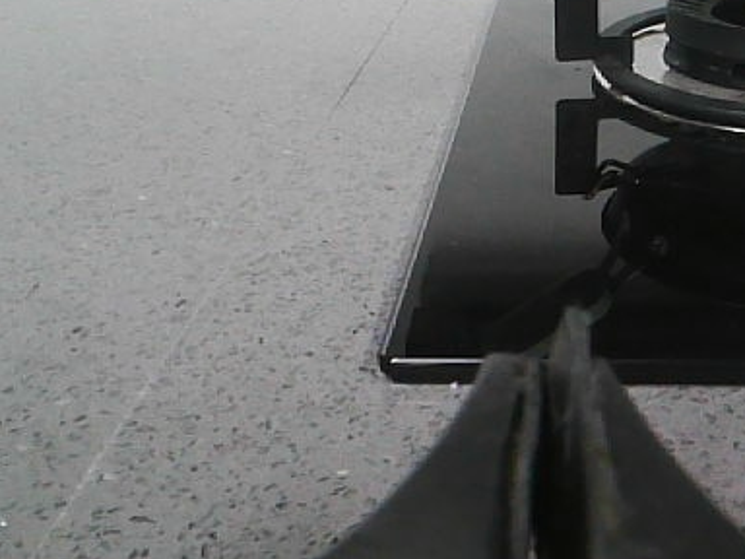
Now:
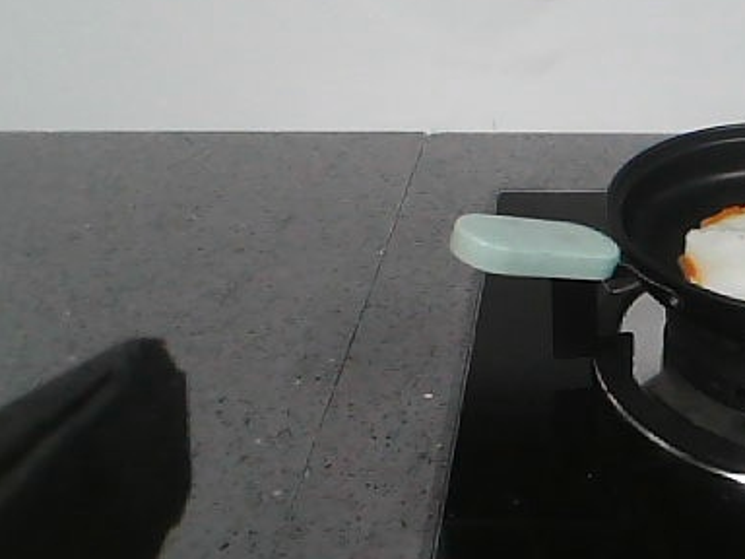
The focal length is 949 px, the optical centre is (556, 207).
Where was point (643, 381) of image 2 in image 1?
[643, 76]
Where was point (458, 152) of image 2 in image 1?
out of view
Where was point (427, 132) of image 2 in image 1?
out of view
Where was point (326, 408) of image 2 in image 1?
[334, 108]
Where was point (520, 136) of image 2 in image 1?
out of view
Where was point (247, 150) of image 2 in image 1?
out of view
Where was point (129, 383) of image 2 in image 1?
on the gripper
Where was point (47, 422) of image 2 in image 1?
on the gripper
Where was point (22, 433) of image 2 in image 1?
on the gripper
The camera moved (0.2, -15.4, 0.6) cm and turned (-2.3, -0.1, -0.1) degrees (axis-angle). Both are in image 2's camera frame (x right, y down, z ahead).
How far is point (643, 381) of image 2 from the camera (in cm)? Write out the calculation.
In image 1: (643, 76)
Lens distortion: small
Without the rotation = (643, 76) rotated by (2.3, 0.1, 0.1) degrees = (645, 37)
Disparity in y = 37 - 381 = -344 px
Pixels from centre = 37 - 207 = -170 px
Depth = (focal length * move down - pixels from centre * move ahead) / disparity = (949 * (-15.4) - (-170) * 0.6) / (-344) = (-14614.6 - (-102)) / (-344) = -14512.6 / (-344) = 42.2 cm
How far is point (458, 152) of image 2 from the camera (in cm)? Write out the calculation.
In image 1: out of view, so can't triangulate
Depth ~ 66.6 cm
